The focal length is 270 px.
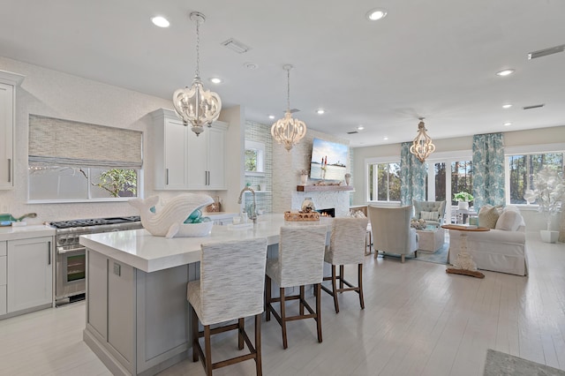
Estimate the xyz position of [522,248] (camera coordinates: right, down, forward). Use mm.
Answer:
(3605, 909, 4133)

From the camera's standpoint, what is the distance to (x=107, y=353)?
2086mm

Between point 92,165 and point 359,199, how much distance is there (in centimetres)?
849

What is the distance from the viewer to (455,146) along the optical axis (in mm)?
8094

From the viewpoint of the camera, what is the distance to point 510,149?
23.7 ft

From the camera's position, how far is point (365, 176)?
1006 cm

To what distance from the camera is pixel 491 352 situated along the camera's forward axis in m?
2.22

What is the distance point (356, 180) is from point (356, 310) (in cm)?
770

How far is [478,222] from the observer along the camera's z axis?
16.7 feet

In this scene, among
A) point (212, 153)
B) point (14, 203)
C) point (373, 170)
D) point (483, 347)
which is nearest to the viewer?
point (483, 347)

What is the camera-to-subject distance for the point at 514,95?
4.39 m

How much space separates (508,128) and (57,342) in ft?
30.6

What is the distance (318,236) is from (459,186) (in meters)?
7.61

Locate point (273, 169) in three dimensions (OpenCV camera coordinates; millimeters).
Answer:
(-216, -442, 6398)

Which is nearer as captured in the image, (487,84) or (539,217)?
(487,84)

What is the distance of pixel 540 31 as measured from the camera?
2576 mm

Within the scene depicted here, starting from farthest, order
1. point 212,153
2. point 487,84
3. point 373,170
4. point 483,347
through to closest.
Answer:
point 373,170
point 212,153
point 487,84
point 483,347

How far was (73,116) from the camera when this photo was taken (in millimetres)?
3619

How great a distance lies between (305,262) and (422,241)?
436 centimetres

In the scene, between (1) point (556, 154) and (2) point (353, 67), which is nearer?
(2) point (353, 67)

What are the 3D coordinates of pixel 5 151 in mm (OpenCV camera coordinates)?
(-3006, -398, 2984)

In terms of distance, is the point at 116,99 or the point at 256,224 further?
the point at 116,99

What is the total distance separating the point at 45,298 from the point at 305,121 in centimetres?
516
